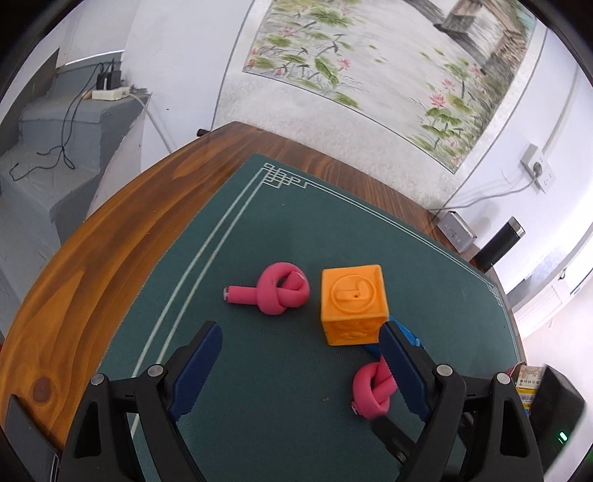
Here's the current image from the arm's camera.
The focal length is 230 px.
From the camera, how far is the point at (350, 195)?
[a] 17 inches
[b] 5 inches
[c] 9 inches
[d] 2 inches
[a] 17 inches
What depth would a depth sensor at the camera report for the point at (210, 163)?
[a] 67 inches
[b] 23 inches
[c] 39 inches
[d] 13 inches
[d] 13 inches
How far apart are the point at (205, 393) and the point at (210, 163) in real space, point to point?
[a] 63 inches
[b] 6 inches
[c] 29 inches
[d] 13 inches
[d] 13 inches
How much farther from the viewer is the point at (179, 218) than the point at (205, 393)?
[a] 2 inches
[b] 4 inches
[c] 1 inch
[b] 4 inches
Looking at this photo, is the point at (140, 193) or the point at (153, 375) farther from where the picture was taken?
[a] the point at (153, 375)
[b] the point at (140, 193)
[b] the point at (140, 193)
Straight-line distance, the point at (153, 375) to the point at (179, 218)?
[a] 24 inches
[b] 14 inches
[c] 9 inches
[c] 9 inches
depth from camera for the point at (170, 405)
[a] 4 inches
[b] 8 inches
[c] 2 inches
[c] 2 inches
